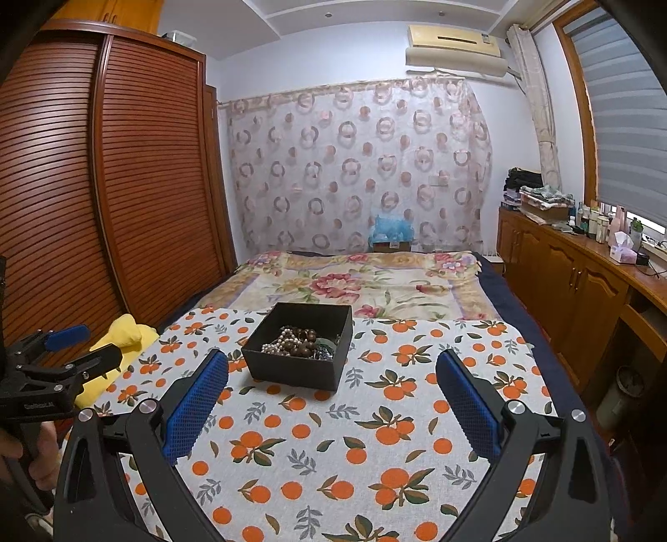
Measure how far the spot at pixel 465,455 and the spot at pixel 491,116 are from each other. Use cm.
approximately 239.5 centimetres
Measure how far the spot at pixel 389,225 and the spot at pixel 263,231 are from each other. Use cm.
approximately 116.9 centimetres
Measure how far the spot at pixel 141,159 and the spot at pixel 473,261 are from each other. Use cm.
approximately 175.5 centimetres
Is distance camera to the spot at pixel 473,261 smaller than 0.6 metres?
no
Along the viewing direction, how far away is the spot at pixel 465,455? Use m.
approximately 0.197 metres
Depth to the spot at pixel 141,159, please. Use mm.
approximately 773 millimetres
